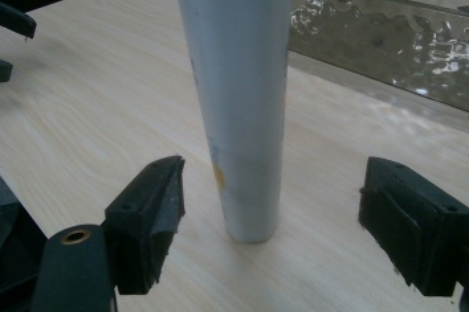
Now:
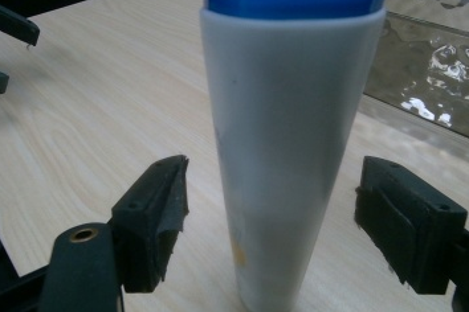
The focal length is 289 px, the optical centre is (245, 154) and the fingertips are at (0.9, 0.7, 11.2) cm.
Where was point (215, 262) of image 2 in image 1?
[206, 207]
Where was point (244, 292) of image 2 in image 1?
[230, 225]
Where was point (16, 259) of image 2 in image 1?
[34, 214]
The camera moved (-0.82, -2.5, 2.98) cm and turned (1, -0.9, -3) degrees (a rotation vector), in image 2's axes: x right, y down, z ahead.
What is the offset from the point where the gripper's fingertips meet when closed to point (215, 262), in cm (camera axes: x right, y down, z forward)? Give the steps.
Same point in image 1: (206, 207)
Lens distortion: small
With the camera's turn undone = (206, 207) rotated by (-1, 0.9, 3) degrees = (208, 210)
Disparity in y = 210 − 262 = -52 px
Pixels from centre = 210 − 154 = 56 px
Depth = (focal length × move down − pixels from centre × move ahead) ÷ disparity = (289 × (-2.5) − 56 × 2.98) ÷ (-52) = (-722.5 − 166.88) ÷ (-52) = -889.38 ÷ (-52) = 17.1 cm
Right of the camera = (x − centre x) × depth ÷ focal length = (215 − 245) × 17.1 ÷ 289 = -1.8 cm
Down from the camera = (y − centre y) × depth ÷ focal length = (262 − 154) × 17.1 ÷ 289 = 6.4 cm
From the fingertips = (right, down, depth) − fingertips = (-1.8, 6.4, 17.1) − (0.9, 0.7, 11.2) = (-2.7, 5.7, 5.9) cm
Between the fingers? no
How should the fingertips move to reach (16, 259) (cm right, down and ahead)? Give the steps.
Same point in image 1: (34, 214)
Lens distortion: small
With the camera's turn undone = (34, 214) rotated by (-1, 0.9, 3) degrees = (37, 208)
Disparity in y = 208 − 259 = -51 px
Pixels from centre = 208 − 154 = 54 px
Depth = (focal length × move down − pixels from centre × move ahead) ÷ disparity = (289 × (-2.5) − 54 × 2.98) ÷ (-51) = (-722.5 − 160.92) ÷ (-51) = -883.42 ÷ (-51) = 17.3 cm
Right of the camera ≈ -13.9 cm
Down from the camera ≈ 6.4 cm
From the fingertips = (right, down, depth) − fingertips = (-13.9, 6.4, 17.3) − (0.9, 0.7, 11.2) = (-14.8, 5.7, 6.1) cm
Between the fingers? no
